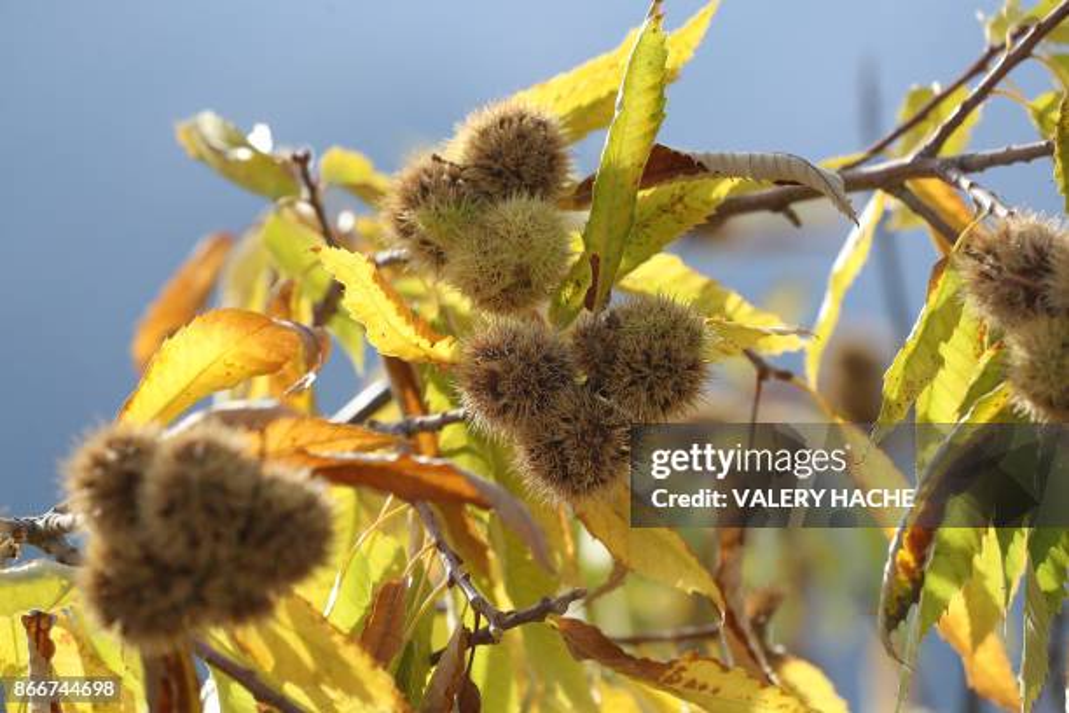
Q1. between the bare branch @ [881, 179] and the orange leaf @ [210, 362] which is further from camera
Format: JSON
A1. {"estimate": "bare branch"}

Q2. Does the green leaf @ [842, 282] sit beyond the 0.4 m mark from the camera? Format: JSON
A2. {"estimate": true}

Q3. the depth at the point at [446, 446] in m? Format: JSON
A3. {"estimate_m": 0.913}

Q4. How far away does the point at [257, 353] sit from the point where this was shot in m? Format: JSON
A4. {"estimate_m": 0.784}

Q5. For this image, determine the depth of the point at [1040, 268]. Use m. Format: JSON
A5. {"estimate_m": 0.763}

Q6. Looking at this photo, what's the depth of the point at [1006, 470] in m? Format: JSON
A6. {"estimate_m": 0.806}

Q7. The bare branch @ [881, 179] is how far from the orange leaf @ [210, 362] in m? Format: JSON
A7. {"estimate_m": 0.328}

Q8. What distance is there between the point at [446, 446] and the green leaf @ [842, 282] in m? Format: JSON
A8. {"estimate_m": 0.214}

